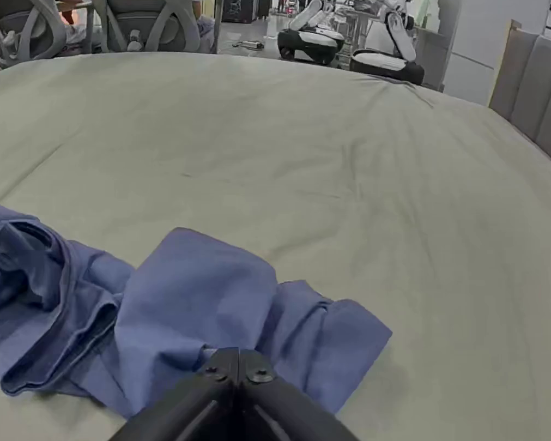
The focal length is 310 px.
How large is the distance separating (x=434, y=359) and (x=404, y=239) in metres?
0.139

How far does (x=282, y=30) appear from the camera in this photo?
325.5cm

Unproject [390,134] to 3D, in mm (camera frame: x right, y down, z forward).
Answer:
(219, -160, 548)

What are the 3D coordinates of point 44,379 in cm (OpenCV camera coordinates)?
(-13.5, 9.7, 13.5)

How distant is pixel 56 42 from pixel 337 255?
63.76 inches

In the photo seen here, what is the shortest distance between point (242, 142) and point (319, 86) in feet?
1.389

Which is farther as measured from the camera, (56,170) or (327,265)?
(56,170)

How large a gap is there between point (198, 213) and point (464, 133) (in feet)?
2.198

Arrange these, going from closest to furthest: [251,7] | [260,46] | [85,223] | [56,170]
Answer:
[85,223] < [56,170] < [260,46] < [251,7]

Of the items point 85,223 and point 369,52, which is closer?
point 85,223

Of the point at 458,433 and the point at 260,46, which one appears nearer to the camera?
the point at 458,433

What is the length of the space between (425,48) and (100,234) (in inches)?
151.07

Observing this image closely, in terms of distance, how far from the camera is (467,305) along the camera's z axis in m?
0.252

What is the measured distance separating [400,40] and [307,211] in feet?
9.753

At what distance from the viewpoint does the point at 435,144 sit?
553 mm

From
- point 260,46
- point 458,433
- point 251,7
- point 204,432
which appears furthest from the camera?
point 251,7

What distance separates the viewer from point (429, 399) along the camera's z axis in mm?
180

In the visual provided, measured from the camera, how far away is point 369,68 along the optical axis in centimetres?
255.5

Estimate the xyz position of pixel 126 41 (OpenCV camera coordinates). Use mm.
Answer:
(-582, -724, 1010)

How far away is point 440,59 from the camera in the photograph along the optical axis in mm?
2668

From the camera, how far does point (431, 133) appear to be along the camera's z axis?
596mm

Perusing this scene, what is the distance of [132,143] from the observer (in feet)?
1.310

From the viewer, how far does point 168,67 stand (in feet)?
2.521
